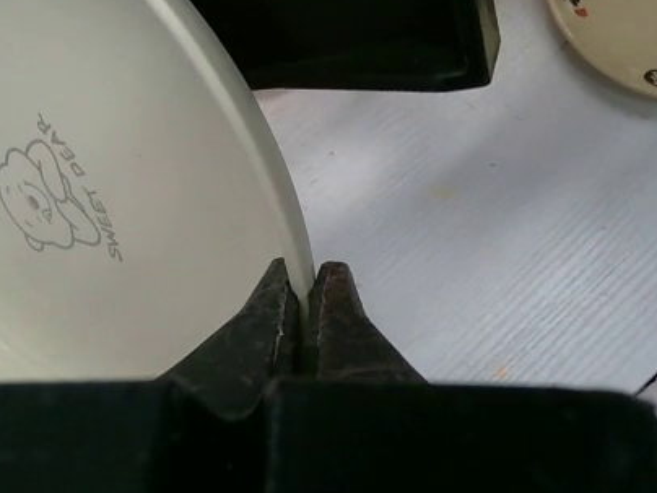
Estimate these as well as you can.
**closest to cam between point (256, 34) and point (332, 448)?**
Point (332, 448).

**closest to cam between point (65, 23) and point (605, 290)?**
Point (65, 23).

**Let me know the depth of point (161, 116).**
0.141 m.

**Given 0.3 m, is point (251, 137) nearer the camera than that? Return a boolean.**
True

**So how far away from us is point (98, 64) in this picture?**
0.141 m.

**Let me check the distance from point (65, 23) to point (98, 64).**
0.011 m.

